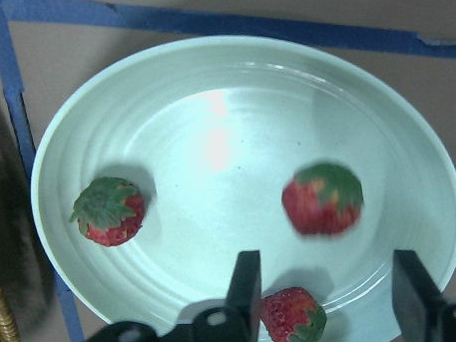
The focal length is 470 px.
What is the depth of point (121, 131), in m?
0.202
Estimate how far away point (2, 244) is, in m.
0.258
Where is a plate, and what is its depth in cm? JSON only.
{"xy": [208, 121], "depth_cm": 20.3}
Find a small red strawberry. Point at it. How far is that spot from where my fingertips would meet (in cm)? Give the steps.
Where the fingertips would meet: at (327, 275), depth ~ 15.9 cm
Small red strawberry: at (110, 207), depth ~ 21.0 cm
Ahead = object depth - fingertip depth = 21.0 - 15.9 = 5.1 cm
Right of the fingertips ~ -9.4 cm
Down from the fingertips ~ -1.8 cm
Total distance = sqrt(ahead**2 + right**2 + down**2) = sqrt(5.1**2 + (-9.4)**2 + (-1.8)**2) = 10.8 cm
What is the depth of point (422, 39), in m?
0.188
